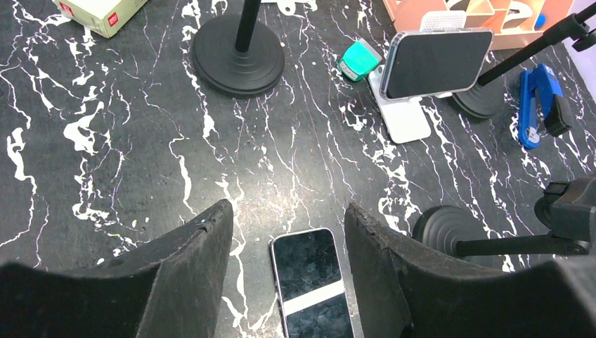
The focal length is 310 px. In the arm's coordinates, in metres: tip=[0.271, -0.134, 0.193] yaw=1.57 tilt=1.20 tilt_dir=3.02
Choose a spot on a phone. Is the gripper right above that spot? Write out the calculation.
Phone: at (308, 263)
Going straight down, the gripper lands at: (237, 240)
Gap right in the picture ≈ 0.074 m
Gap up in the picture ≈ -0.023 m
Picture right, in the arm's axes = (cos(yaw), sin(yaw)) = (cos(1.57), sin(1.57)) = (0.001, 1.000)
Picture up, in the arm's axes = (-sin(yaw), cos(yaw)) = (-1.000, 0.001)
Move = gap right * picture right + gap up * picture up = 0.074 * (0.001, 1.000) + (-0.023) * (-1.000, 0.001) = (0.023, 0.074) m
Target = tip + move = (0.271, -0.134) + (0.023, 0.074) = (0.294, -0.060) m
Length of the move = sqrt(0.023^2 + 0.074^2) = 0.077 m
Lined up (within 0.02 m)? 0.077 >= 0.02, so no
